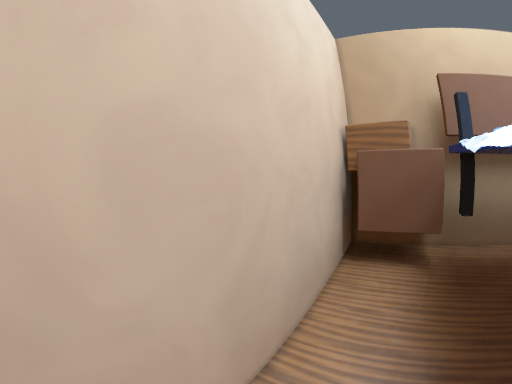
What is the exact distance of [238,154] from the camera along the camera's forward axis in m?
0.532

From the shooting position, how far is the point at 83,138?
243 mm

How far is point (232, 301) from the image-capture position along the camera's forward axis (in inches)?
20.15

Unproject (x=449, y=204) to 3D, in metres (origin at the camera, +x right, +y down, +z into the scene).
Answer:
(1.502, 0.097, 1.324)

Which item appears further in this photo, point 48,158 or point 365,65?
point 365,65

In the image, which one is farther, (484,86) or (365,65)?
(365,65)

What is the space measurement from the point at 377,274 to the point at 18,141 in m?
1.568

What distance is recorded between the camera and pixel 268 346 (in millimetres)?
665

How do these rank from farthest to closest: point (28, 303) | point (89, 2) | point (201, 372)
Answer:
point (201, 372)
point (89, 2)
point (28, 303)

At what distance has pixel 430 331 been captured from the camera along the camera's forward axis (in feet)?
2.026

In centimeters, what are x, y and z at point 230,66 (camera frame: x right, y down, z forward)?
(-6.2, -30.7, 49.9)

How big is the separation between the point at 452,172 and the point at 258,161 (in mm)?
1643

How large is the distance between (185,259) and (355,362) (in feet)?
2.310

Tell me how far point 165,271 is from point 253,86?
1.658ft

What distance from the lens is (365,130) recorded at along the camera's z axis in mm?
1363

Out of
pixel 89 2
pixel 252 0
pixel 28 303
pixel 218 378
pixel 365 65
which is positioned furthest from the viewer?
pixel 365 65

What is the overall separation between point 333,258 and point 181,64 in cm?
130.4

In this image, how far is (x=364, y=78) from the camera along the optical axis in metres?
1.569

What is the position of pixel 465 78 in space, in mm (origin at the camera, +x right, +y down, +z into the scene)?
(1447, -784, 958)

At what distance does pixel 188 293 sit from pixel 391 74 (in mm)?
1962

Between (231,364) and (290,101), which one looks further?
(290,101)

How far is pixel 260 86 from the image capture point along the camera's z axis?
0.612 meters

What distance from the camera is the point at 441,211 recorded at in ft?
3.322
